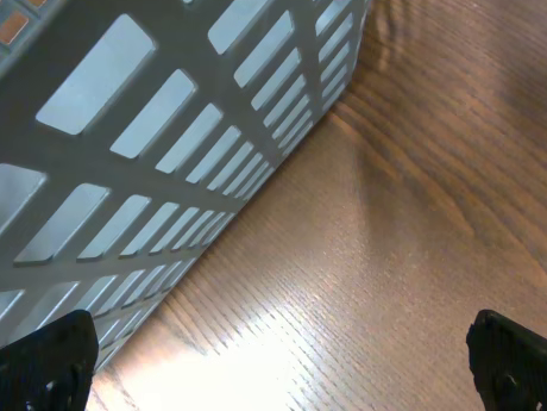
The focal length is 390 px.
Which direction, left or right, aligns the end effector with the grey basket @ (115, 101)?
left

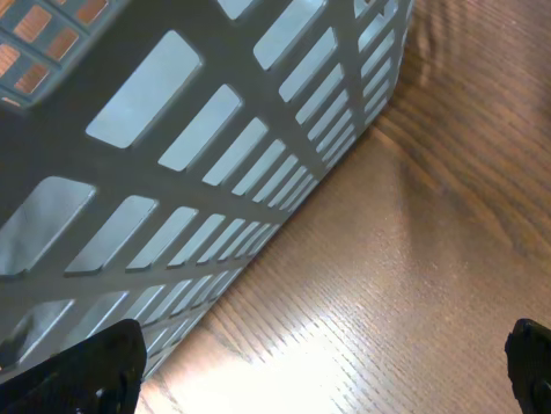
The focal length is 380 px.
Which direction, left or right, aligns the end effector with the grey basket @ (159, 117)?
left

